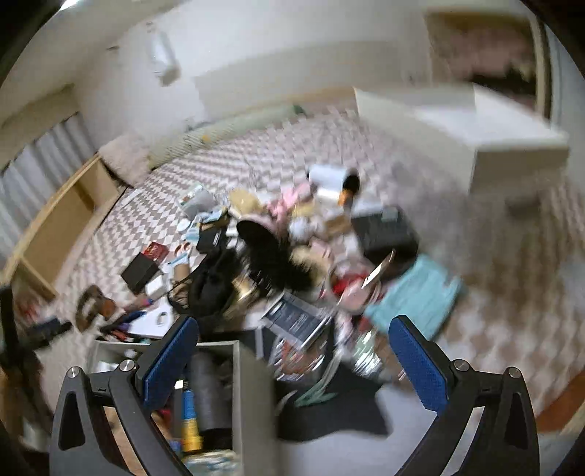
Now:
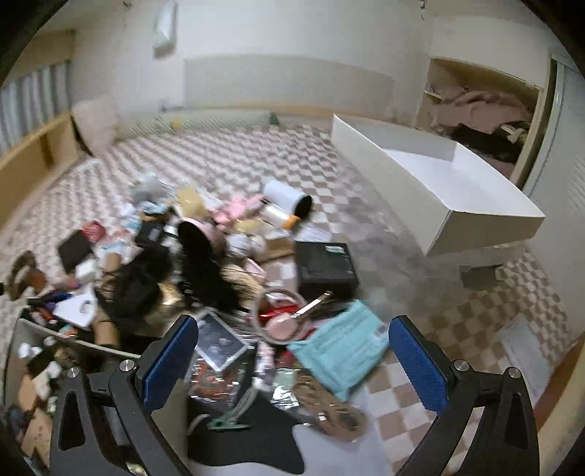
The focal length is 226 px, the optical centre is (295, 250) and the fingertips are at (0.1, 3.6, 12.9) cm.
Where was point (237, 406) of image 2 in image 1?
[322, 379]
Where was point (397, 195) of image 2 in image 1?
[433, 150]
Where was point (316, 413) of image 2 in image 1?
[396, 374]
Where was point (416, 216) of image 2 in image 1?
[455, 165]
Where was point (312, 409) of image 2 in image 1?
[392, 371]
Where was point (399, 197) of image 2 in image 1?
[435, 152]
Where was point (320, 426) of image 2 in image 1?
[402, 386]
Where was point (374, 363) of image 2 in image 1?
[446, 314]
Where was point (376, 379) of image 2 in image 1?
[451, 328]
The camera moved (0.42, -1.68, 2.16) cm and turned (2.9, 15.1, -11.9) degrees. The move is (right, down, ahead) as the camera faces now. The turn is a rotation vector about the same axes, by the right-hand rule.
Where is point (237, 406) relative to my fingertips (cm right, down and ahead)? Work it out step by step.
Same point in image 1: (322, 379)
Lens distortion: too large to triangulate
Depth by eye ≈ 23.4 cm
Right of the camera ≈ -7.4 cm
Down from the camera ≈ 20.1 cm
From the fingertips = (right, down, depth) - fingertips = (-7.4, 20.1, 23.4) - (0.1, 3.6, 12.9) = (-7.5, 16.5, 10.5) cm
Between the fingers? no
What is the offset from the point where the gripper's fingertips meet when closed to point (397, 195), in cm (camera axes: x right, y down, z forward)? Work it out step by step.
Same point in image 1: (433, 150)
Lens distortion: too large to triangulate
Depth by eye ≈ 19.4 cm
Right of the camera ≈ 9.8 cm
Down from the camera ≈ -5.2 cm
From the fingertips = (right, down, depth) - fingertips = (9.8, -5.2, 19.4) - (0.1, 3.6, 12.9) = (9.7, -8.8, 6.5) cm
Between the fingers? no
